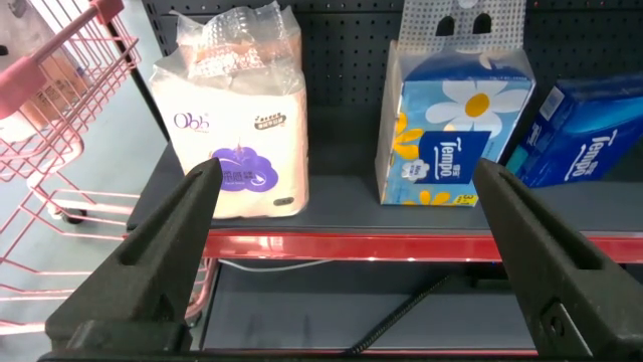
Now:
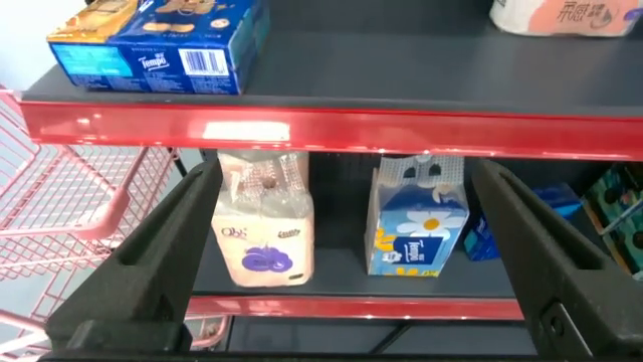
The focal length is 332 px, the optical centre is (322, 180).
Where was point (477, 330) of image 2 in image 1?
[508, 300]
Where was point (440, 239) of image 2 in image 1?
[486, 136]
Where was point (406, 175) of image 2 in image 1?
[440, 32]
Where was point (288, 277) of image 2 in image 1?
[273, 201]
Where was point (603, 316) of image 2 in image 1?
on the gripper
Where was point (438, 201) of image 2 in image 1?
[489, 67]
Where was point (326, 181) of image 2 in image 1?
[325, 104]
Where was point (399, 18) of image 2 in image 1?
out of view
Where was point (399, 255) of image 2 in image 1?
[425, 168]
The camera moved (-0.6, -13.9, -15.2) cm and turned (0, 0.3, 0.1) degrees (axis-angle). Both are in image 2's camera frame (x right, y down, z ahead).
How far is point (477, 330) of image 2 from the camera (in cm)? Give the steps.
In image 1: (508, 300)
Lens distortion: small
Corrected for the turn = (508, 300) rotated by (0, -0.3, -0.1) degrees = (506, 299)
Parallax in y = 299 - 330 = -31 px
Pixels from centre = 299 - 180 = 119 px
Depth = (focal length * move down - pixels from centre * move ahead) / parallax = (332 * (-13.9) - 119 * (-15.2)) / (-31) = (-4614.8 - (-1808.8)) / (-31) = -2806 / (-31) = 90.5 cm
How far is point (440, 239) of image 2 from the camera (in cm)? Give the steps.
In image 1: (486, 136)
Lens distortion: small
Corrected for the turn = (486, 136) rotated by (0, -0.3, -0.1) degrees = (484, 136)
Parallax in y = 136 - 239 = -103 px
Pixels from centre = 136 - 180 = -44 px
Depth = (focal length * move down - pixels from centre * move ahead) / parallax = (332 * (-13.9) - (-44) * (-15.2)) / (-103) = (-4614.8 - 668.8) / (-103) = -5283.6 / (-103) = 51.3 cm
